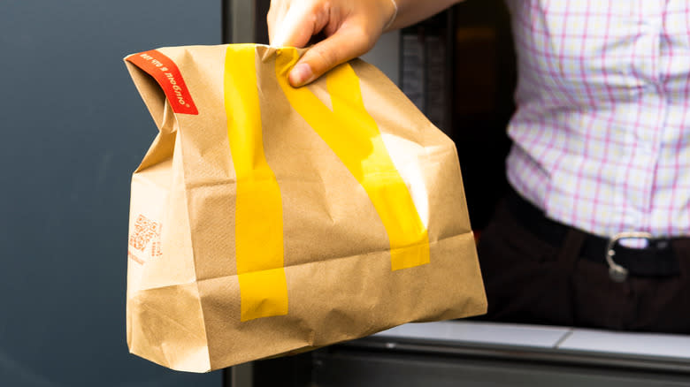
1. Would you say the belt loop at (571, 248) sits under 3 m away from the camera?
yes
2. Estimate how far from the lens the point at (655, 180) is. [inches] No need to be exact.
42 in
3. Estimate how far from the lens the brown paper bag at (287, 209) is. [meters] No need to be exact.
0.75 m
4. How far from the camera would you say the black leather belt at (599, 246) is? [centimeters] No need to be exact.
111 cm
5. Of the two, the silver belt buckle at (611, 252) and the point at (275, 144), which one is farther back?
the silver belt buckle at (611, 252)
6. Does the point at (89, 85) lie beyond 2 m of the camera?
no
